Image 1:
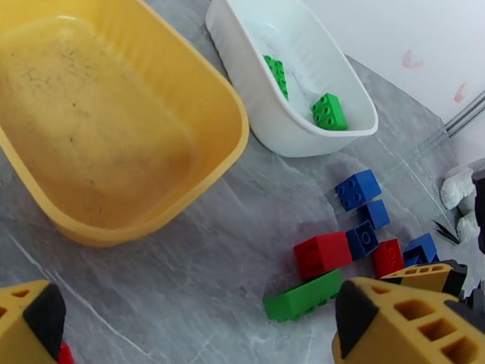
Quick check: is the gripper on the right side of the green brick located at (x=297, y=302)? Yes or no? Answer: no
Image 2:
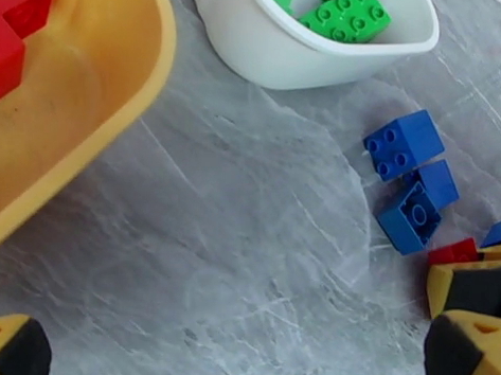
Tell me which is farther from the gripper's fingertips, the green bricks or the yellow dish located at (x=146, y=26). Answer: the green bricks
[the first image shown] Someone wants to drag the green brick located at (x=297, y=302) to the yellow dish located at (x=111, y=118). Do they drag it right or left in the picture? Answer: left
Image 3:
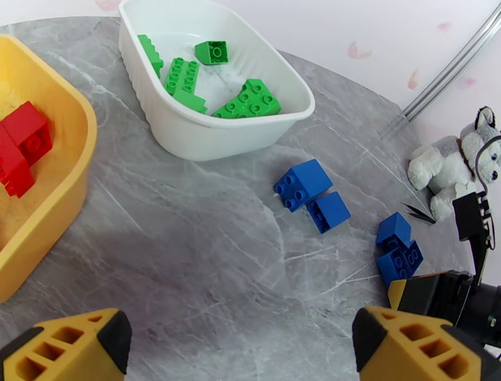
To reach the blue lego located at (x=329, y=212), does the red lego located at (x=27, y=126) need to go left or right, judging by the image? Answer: right
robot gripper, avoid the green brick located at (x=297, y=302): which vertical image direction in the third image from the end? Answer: up
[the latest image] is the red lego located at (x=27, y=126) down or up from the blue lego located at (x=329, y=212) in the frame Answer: up
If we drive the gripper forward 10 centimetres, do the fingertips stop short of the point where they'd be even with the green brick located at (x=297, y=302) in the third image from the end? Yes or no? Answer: no
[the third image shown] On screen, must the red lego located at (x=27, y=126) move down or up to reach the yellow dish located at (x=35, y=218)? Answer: down
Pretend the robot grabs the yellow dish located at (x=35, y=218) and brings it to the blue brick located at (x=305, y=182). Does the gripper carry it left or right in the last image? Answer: right
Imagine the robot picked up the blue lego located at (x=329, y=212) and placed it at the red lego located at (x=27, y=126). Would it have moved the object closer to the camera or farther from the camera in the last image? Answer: closer
